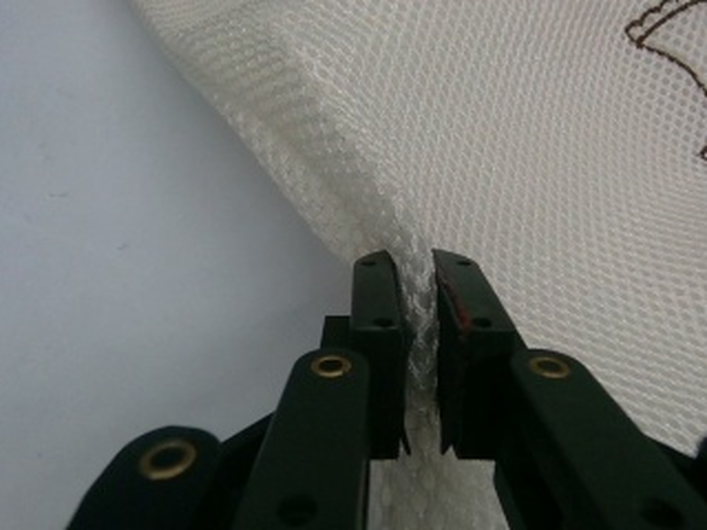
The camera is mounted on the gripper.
Out of point <217, 462> and point <93, 266>, which is closer in?
a: point <217, 462> b: point <93, 266>
a

Which lies at a shorter distance from the camera: point <469, 47> or point <323, 266>?
a: point <323, 266> b: point <469, 47>
a

Between point <93, 266> and point <323, 266>, how far is it?
a: 0.018 metres b: 0.071 metres c: 0.009 metres d: 0.035 metres
b

What's the z-distance of point <155, 230> from the camera?
a: 0.080 metres b: 0.157 metres c: 0.041 metres
b

Between point <427, 142> and point <469, 47>, how far is it?
a: 0.045 metres b: 0.084 metres
a

